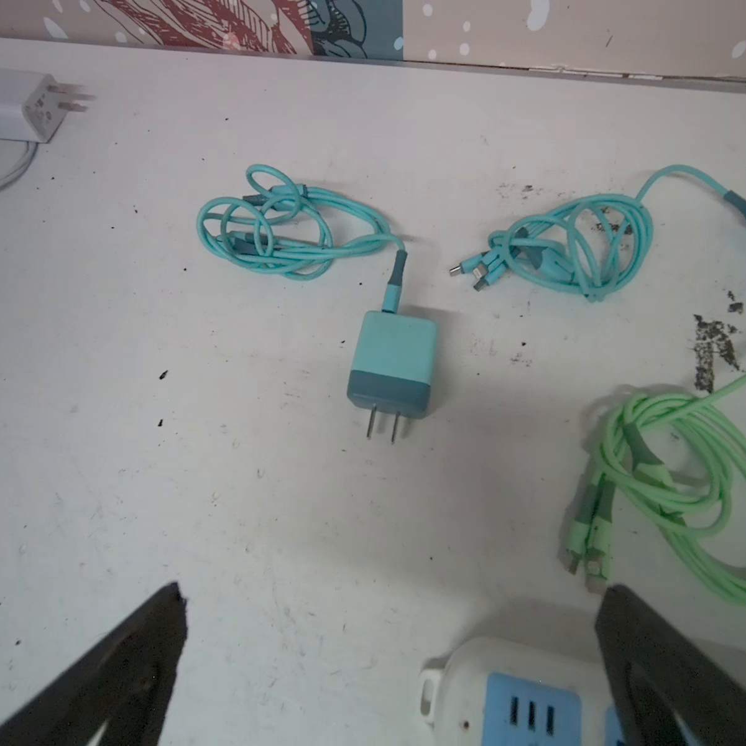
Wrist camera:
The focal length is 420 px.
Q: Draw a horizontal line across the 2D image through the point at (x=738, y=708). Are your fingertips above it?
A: Yes.
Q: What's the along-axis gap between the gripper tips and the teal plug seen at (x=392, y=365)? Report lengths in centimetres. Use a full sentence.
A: Depth-wise, along the approach, the teal plug seen at (x=392, y=365) lies in front of the fingers by 12.5cm.
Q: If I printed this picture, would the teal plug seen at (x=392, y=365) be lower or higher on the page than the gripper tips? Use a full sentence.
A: The teal plug seen at (x=392, y=365) is higher in the picture.
